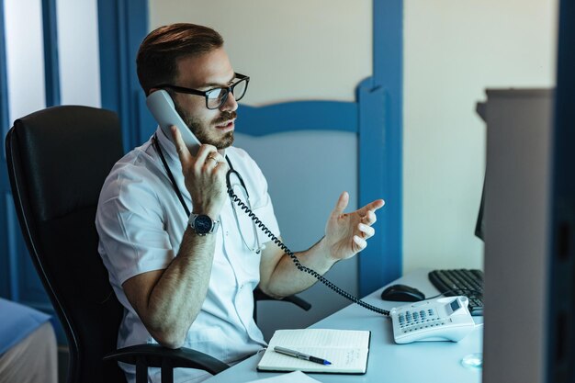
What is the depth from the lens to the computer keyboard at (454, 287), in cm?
185.9
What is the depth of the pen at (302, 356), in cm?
133.8
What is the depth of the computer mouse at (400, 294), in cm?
177.6
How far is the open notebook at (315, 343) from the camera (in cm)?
137.5
